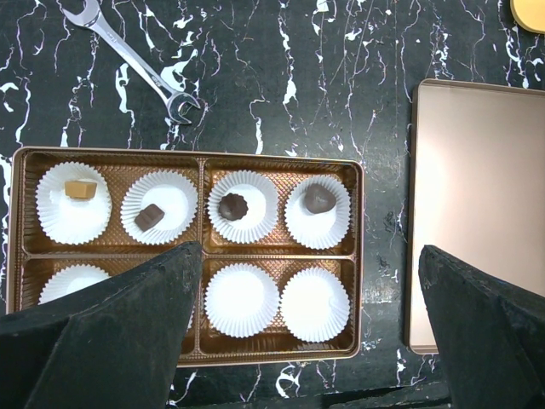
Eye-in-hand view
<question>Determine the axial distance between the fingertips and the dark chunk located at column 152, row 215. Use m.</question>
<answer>approx. 0.150 metres</answer>
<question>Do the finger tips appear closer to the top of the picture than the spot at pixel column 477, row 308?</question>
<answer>yes</answer>
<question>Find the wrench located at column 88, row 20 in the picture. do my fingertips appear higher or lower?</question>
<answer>lower</answer>
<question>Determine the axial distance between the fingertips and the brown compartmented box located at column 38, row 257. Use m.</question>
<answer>approx. 0.094 metres</answer>
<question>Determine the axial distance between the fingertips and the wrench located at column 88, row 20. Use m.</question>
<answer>approx. 0.309 metres</answer>
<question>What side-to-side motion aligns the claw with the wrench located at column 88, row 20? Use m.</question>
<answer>left by 0.232 metres</answer>
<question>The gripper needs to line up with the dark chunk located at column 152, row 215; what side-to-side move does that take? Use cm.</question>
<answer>left by 16.2 centimetres</answer>
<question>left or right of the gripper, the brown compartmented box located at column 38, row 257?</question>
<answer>left</answer>
